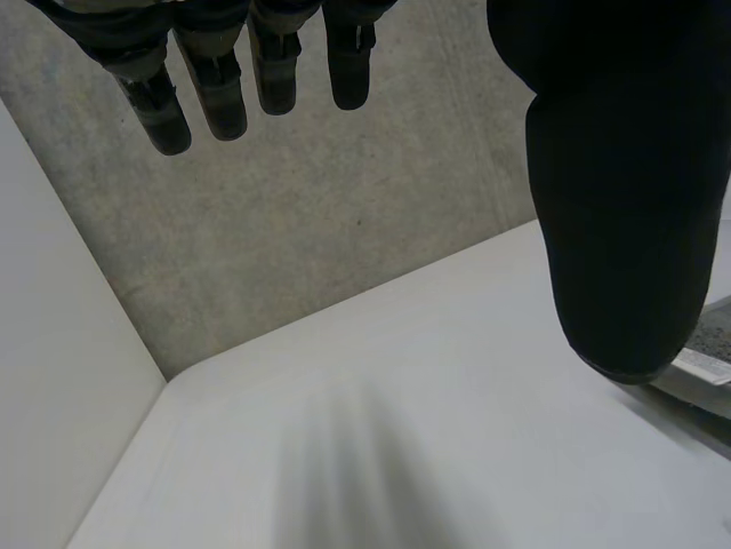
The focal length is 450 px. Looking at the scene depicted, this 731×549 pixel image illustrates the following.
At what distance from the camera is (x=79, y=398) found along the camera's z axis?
1.531 feet

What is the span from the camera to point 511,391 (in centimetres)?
33.9

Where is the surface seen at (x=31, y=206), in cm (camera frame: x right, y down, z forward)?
(-40.0, -8.6, 52.9)

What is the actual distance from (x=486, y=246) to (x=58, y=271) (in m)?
0.560

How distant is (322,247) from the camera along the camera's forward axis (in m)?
0.659

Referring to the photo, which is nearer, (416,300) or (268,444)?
(268,444)

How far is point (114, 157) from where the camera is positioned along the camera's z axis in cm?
59.8

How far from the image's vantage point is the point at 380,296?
634 millimetres

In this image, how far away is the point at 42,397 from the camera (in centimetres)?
42.0

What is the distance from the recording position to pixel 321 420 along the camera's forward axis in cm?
40.0

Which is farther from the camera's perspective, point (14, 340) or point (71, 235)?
point (71, 235)

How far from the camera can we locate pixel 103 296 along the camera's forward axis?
1.952 ft

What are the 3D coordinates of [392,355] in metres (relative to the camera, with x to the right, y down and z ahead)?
(0.026, 0.079, 0.461)

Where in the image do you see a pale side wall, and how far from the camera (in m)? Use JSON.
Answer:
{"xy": [57, 343], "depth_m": 0.470}

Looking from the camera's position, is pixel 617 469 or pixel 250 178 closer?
pixel 617 469

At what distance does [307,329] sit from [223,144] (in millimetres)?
278

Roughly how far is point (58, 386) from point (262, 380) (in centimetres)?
20.2

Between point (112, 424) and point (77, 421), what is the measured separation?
0.171 ft
